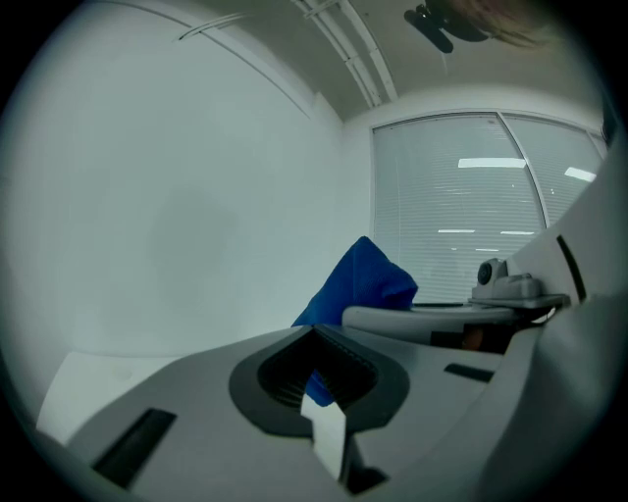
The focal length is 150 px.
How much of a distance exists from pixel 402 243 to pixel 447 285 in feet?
1.137

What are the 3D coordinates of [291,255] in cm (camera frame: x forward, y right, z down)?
(76.0, -12.2, 2.3)

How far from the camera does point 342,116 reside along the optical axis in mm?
1142

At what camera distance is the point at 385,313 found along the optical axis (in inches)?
3.16

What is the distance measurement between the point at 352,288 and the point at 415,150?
119.1cm

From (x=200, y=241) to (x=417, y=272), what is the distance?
1.013 metres

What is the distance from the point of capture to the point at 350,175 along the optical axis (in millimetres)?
1035

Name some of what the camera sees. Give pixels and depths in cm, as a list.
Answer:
- cloth [357, 284]: 9.7 cm

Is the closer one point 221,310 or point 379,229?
point 221,310

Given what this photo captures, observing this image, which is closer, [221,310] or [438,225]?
[221,310]

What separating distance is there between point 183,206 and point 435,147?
4.511ft

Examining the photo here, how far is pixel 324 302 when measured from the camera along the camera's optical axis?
116mm

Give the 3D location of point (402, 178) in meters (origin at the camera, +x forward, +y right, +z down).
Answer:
(0.829, 0.568, -0.472)

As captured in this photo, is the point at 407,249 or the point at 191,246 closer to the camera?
the point at 191,246

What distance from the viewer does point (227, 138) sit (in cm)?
43.6

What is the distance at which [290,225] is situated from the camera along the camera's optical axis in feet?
2.433

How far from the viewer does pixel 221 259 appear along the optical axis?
1.585 feet

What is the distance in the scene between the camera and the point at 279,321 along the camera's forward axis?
69.7cm
